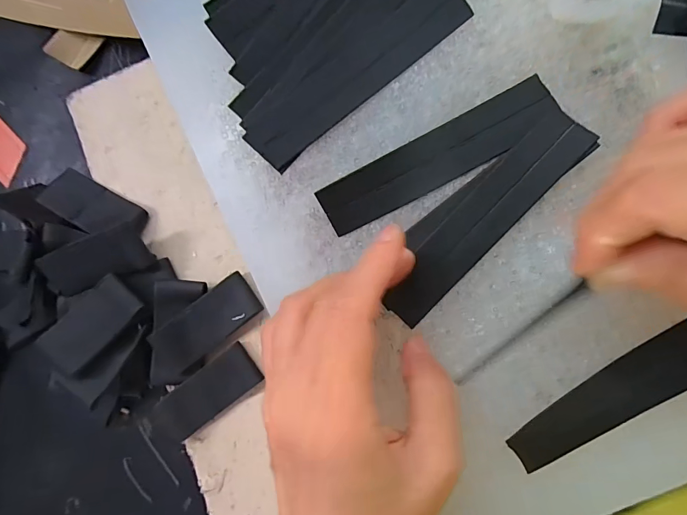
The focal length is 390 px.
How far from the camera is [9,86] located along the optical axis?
299mm

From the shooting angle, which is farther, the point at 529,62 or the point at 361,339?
the point at 529,62

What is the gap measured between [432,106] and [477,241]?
0.238 feet

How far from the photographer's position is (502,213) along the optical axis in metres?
0.186

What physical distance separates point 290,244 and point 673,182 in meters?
0.162

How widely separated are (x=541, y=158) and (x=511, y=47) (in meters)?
0.059

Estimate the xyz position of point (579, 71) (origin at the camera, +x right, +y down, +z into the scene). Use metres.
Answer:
(0.116, -0.091, 0.183)

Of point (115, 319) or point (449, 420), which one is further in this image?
point (115, 319)

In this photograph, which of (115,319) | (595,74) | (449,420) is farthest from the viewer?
(115,319)

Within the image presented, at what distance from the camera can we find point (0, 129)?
298 millimetres

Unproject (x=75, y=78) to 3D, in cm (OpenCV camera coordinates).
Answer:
(-18.1, -12.3, 29.0)

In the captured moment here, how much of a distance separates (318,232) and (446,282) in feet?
0.230

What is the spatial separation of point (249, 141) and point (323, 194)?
0.050 meters

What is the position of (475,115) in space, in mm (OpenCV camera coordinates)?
(67, -72, 193)

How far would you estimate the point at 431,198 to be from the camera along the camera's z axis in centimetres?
19.6

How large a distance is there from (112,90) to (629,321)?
316 mm

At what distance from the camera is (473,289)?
0.191 metres

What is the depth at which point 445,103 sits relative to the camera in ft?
0.642

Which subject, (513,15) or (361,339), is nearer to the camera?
(361,339)

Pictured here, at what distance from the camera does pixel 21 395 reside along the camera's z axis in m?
0.287

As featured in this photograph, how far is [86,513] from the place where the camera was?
0.285 m

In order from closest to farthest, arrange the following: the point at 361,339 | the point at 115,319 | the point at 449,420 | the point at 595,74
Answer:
the point at 361,339
the point at 449,420
the point at 595,74
the point at 115,319

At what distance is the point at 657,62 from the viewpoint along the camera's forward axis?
17.5 cm
